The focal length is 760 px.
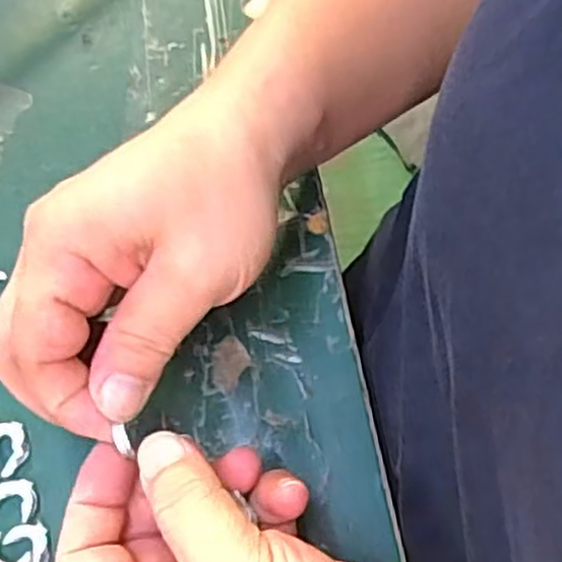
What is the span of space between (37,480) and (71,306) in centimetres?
8.8

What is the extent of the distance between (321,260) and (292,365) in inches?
1.75

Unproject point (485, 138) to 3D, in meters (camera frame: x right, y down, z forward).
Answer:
(0.050, -0.034, 0.187)

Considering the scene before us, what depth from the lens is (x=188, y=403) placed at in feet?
0.929

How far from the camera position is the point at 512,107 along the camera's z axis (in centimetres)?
18.1

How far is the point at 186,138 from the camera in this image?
0.758 ft

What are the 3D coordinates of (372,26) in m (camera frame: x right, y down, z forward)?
(0.031, -0.085, 0.264)

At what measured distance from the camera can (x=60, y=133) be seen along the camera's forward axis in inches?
13.11

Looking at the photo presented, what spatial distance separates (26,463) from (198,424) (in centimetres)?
6.4

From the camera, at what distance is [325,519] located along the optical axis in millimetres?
262

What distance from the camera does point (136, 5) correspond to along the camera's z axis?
0.353m

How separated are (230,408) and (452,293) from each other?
0.114 meters

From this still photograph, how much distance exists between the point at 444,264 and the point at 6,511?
0.593 ft

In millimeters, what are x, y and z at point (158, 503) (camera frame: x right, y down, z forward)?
(-35, 64, 212)

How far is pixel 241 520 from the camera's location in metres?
0.203

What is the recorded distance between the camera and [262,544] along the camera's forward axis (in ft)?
0.646

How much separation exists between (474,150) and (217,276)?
0.082 meters

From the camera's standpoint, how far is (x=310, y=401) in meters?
0.281
